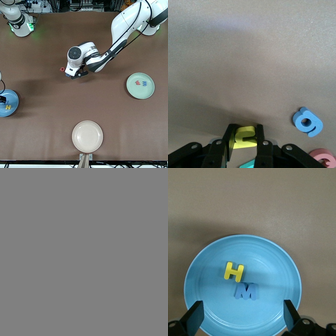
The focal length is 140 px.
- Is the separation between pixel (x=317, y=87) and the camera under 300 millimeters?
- yes
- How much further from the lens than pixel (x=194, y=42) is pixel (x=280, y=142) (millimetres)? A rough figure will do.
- about 34 millimeters
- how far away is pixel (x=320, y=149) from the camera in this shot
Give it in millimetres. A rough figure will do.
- about 161 millimeters
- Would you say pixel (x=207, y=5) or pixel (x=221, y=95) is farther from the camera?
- pixel (x=221, y=95)
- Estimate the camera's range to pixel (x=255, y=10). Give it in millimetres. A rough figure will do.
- about 117 millimeters
